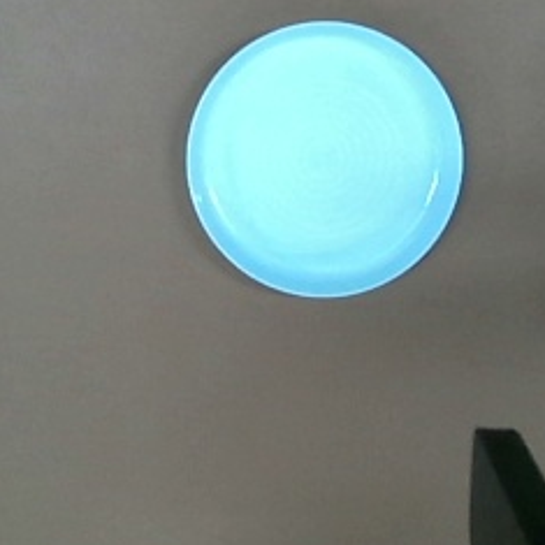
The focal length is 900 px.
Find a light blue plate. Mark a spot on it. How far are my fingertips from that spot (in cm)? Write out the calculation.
Where the fingertips would meet: pixel (206, 479), depth ~ 16.4 cm
Light blue plate: pixel (325, 135), depth ~ 61.8 cm
Ahead = object depth - fingertip depth = 61.8 - 16.4 = 45.4 cm
Right of the fingertips ~ 5.4 cm
Down from the fingertips ~ -6.5 cm
Distance = sqrt(ahead**2 + right**2 + down**2) = sqrt(45.4**2 + 5.4**2 + (-6.5)**2) = 46.2 cm
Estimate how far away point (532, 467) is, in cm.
13.3
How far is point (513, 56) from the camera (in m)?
0.625
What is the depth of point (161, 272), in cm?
62.4
